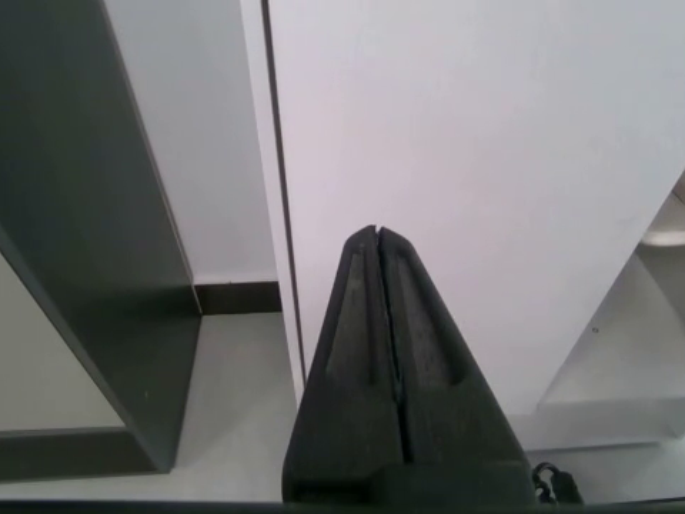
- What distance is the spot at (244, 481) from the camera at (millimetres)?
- Roughly 671 mm.
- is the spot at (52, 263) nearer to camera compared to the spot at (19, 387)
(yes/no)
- Yes.
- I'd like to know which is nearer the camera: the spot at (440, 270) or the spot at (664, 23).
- The spot at (664, 23).
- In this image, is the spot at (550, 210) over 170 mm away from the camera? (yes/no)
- Yes.
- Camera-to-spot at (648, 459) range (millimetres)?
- Roughly 700 mm.
